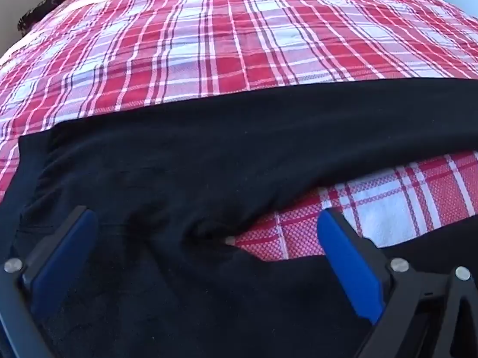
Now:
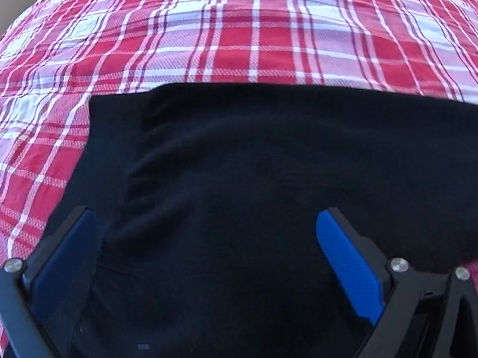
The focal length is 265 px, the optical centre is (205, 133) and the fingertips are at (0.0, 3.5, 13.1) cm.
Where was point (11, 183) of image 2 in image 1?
out of view
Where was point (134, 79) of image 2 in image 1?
[48, 124]
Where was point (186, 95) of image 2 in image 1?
[71, 128]
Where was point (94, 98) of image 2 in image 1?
[22, 138]
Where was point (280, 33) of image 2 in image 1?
[144, 74]
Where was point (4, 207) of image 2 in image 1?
out of view
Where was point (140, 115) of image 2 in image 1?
[46, 145]
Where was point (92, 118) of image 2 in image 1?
[20, 152]
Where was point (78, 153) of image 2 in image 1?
[12, 175]
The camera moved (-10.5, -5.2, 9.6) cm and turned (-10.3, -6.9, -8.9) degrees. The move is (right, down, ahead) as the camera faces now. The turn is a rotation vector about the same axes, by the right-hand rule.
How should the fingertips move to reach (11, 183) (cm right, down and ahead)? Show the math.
In image 1: out of view, so can't triangulate
Depth by eye: about 19.7 cm
Right of the camera: about -18.2 cm
Down from the camera: about 4.8 cm
From the fingertips = (right, down, depth) - fingertips = (-18.2, 4.8, 19.7) - (0.0, 3.5, 13.1) = (-18.2, 1.3, 6.6) cm
Between the fingers? no
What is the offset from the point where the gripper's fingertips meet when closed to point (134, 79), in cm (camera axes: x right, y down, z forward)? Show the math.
In image 1: (48, 124)
Lens distortion: too large to triangulate
Depth by eye: about 25.3 cm
Right of the camera: about -7.1 cm
Down from the camera: about -5.3 cm
From the fingertips = (right, down, depth) - fingertips = (-7.1, -5.3, 25.3) - (0.0, 3.5, 13.1) = (-7.1, -8.8, 12.2) cm
Between the fingers? no
